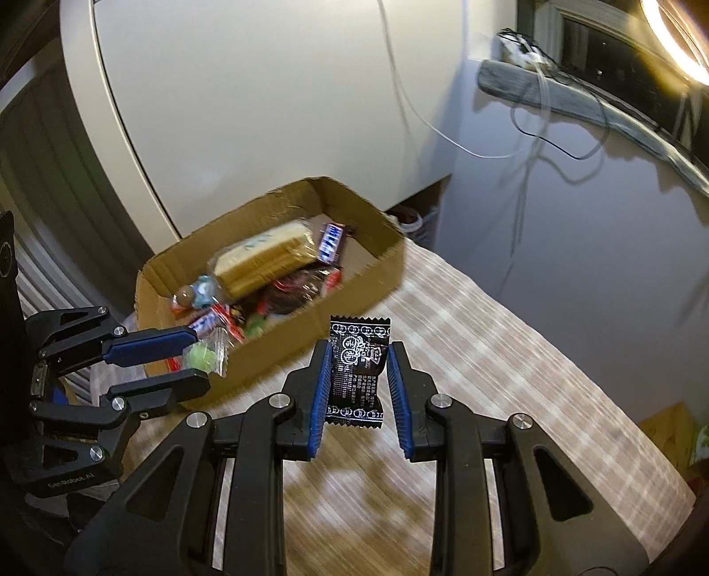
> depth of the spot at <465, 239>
It's 75.2 centimeters away.
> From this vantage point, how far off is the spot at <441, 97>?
About 45.8 centimeters from the camera.
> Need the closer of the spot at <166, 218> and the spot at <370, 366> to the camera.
the spot at <370, 366>
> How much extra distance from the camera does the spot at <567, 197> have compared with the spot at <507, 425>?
Something like 35.9 centimeters.
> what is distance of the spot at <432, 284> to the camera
Its depth is about 27.5 centimeters.
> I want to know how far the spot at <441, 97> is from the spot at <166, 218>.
I'd say 54.7 centimeters.
